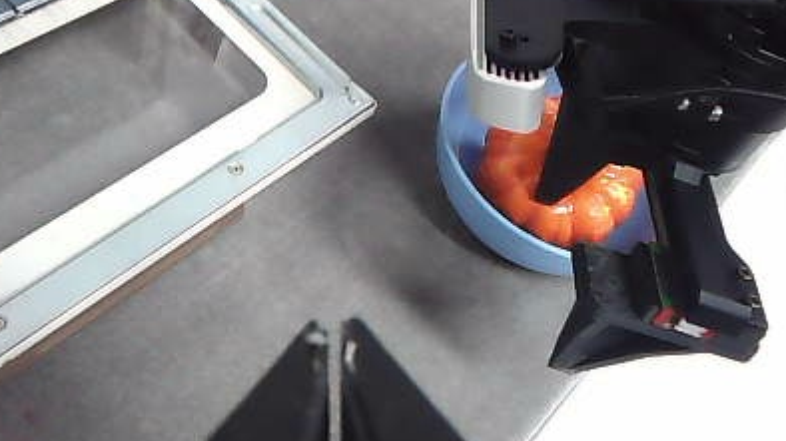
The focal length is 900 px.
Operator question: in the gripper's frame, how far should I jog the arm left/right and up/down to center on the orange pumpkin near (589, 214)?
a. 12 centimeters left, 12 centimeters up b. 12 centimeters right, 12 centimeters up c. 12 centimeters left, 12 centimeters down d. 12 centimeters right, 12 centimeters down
d
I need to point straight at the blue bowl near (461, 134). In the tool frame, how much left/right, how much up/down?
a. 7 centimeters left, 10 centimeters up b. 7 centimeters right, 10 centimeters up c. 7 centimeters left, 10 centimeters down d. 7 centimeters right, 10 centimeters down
d
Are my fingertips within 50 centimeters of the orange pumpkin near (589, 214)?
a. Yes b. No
a
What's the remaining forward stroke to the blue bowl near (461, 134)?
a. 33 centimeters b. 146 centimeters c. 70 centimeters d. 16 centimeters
a
